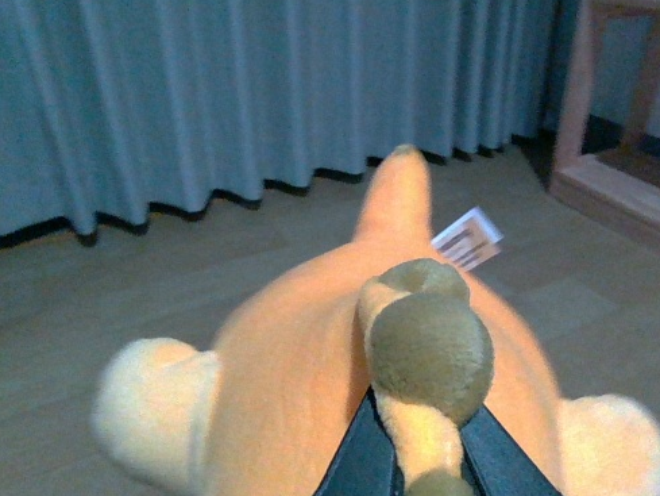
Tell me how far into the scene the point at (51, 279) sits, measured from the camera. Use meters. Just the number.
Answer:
1.070
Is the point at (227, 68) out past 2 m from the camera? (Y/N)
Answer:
N
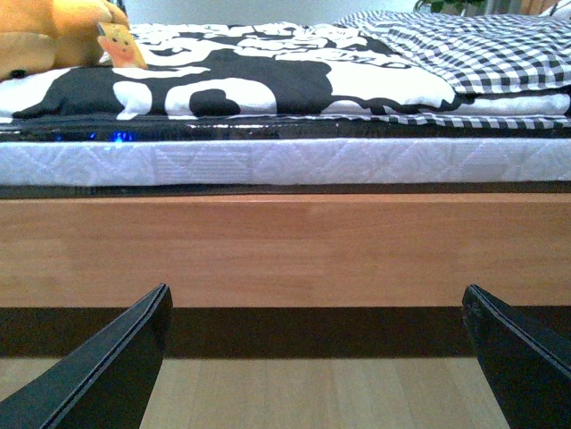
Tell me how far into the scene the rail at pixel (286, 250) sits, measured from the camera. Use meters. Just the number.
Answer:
0.425
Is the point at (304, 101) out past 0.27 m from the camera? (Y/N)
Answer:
Y
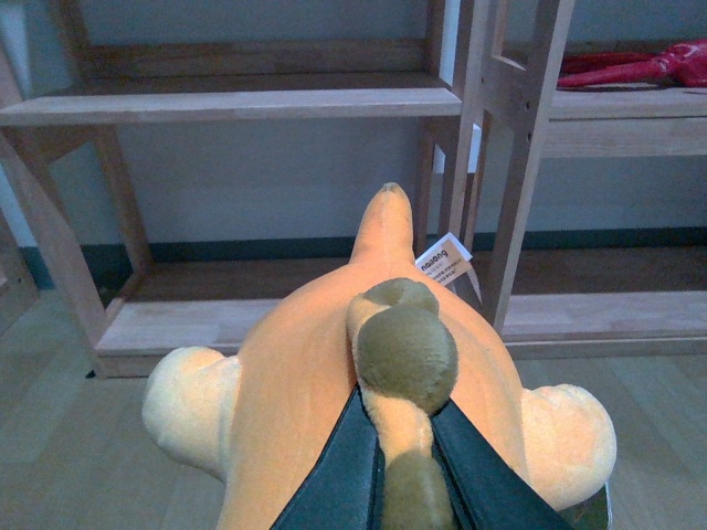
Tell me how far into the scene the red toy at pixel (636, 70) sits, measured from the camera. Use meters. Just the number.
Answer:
0.652
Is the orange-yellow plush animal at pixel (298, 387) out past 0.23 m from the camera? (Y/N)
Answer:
N
